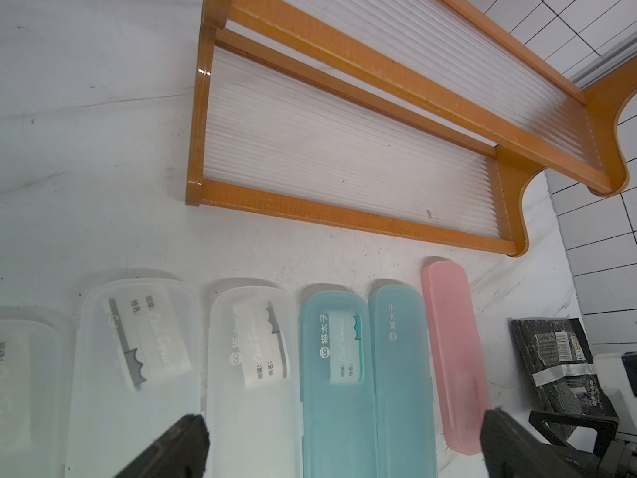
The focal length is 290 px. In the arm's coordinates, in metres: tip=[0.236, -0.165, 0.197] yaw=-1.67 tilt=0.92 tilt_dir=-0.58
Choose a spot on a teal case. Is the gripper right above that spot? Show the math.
Teal case: pixel (407, 459)
Going straight down, the gripper lands at: (218, 385)
Gap right in the picture ≈ 0.190 m
Gap up in the picture ≈ -0.072 m
Picture right, in the arm's axes = (cos(yaw), sin(yaw)) = (cos(-1.67), sin(-1.67)) = (-0.099, -0.995)
Picture up, in the arm's axes = (-sin(yaw), cos(yaw)) = (0.995, -0.099)
Move = gap right × picture right + gap up × picture up = 0.190 × (-0.099, -0.995) + (-0.072) × (0.995, -0.099) = (-0.090, -0.182) m
New position = tip + move = (0.236, -0.165) + (-0.090, -0.182) = (0.146, -0.347) m
Distance to move = √((-0.090)² + (-0.182)²) = 0.203 m
Lined up (within 0.02 m)? 0.203 ≥ 0.02, so no
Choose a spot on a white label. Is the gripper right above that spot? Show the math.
White label: pixel (148, 331)
Going straight down, the gripper lands at: (218, 385)
Gap right in the picture ≈ -0.056 m
Gap up in the picture ≈ 0.038 m
Picture right, in the arm's axes = (cos(yaw), sin(yaw)) = (cos(-1.67), sin(-1.67)) = (-0.099, -0.995)
Picture up, in the arm's axes = (-sin(yaw), cos(yaw)) = (0.995, -0.099)
Move = gap right × picture right + gap up × picture up = -0.056 × (-0.099, -0.995) + 0.038 × (0.995, -0.099) = (0.043, 0.052) m
New position = tip + move = (0.236, -0.165) + (0.043, 0.052) = (0.279, -0.113) m
Distance to move = √(0.043² + 0.052²) = 0.067 m
Lined up (within 0.02 m)? 0.067 ≥ 0.02, so no
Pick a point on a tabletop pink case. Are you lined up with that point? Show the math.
Tabletop pink case: pixel (450, 315)
Going straight down, the gripper lands at: (218, 385)
Gap right in the picture ≈ 0.286 m
Gap up in the picture ≈ 0.073 m
Picture right, in the arm's axes = (cos(yaw), sin(yaw)) = (cos(-1.67), sin(-1.67)) = (-0.099, -0.995)
Picture up, in the arm's axes = (-sin(yaw), cos(yaw)) = (0.995, -0.099)
Move = gap right × picture right + gap up × picture up = 0.286 × (-0.099, -0.995) + 0.073 × (0.995, -0.099) = (0.044, -0.292) m
New position = tip + move = (0.236, -0.165) + (0.044, -0.292) = (0.280, -0.457) m
Distance to move = √(0.044² + (-0.292)²) = 0.295 m
Lined up (within 0.02 m)? 0.295 ≥ 0.02, so no
